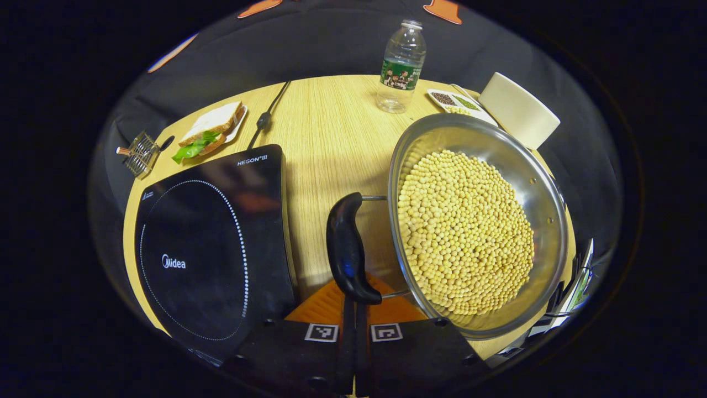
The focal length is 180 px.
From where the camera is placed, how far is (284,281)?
97 millimetres

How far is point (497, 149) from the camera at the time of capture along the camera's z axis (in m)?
0.158

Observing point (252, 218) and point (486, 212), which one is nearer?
point (252, 218)

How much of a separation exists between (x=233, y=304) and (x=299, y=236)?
0.088m

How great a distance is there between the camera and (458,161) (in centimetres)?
17.6

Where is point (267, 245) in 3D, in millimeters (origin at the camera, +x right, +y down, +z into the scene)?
(-57, 33, 105)

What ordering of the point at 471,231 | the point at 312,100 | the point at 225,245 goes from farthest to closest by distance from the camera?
the point at 312,100 > the point at 471,231 > the point at 225,245

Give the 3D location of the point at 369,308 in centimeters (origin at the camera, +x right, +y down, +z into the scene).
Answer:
(1.0, 7.0, 8.5)

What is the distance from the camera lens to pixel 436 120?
13.5 cm

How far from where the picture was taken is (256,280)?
0.310 feet

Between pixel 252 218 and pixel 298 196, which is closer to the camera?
pixel 252 218

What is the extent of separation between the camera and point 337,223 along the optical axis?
0.310ft

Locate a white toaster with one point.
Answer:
[520, 108]

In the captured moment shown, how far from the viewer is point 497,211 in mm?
155

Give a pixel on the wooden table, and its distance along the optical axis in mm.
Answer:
[331, 127], 213 mm

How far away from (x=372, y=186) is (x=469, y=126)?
136mm

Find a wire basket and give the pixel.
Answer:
[138,152]

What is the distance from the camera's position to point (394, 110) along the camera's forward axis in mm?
231

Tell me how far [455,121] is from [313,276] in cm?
21.4

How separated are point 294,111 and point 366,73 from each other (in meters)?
0.276

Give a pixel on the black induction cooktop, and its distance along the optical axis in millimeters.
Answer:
(204, 249), 98 millimeters

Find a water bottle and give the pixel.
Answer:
(400,69)

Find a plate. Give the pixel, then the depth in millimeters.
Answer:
[236, 127], 198 millimeters
